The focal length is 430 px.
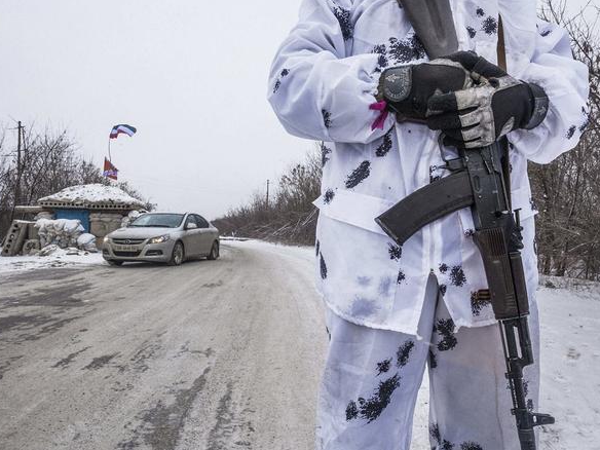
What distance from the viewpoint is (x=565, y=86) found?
1.11 meters

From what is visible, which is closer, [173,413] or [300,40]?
[300,40]

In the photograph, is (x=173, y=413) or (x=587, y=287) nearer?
(x=173, y=413)

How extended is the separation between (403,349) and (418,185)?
0.39 m

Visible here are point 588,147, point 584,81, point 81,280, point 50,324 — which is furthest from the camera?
point 81,280

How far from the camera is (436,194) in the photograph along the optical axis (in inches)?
39.2

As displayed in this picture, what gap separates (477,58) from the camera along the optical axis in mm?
1019

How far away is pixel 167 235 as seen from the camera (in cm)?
990

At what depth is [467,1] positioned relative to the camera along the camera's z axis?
1125mm

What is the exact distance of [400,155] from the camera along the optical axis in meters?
1.04

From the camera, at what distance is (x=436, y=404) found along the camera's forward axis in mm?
1117

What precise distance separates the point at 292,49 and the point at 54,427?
2050mm

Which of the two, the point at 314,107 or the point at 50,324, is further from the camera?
the point at 50,324

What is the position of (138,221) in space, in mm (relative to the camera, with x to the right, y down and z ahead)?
(-4023, -93, 10931)

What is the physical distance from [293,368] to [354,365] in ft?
6.92

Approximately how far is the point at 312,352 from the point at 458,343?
2.41 meters

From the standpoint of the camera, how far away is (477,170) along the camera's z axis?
1.02 meters

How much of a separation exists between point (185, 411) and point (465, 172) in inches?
76.8

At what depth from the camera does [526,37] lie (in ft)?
3.84

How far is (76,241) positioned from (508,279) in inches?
585

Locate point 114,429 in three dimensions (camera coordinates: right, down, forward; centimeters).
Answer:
(-86, 96, 206)

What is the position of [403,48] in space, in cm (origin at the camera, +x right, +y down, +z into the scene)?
(27, -46, 111)

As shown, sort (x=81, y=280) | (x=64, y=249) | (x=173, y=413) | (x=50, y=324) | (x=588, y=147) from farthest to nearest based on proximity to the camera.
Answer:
(x=64, y=249) → (x=81, y=280) → (x=588, y=147) → (x=50, y=324) → (x=173, y=413)
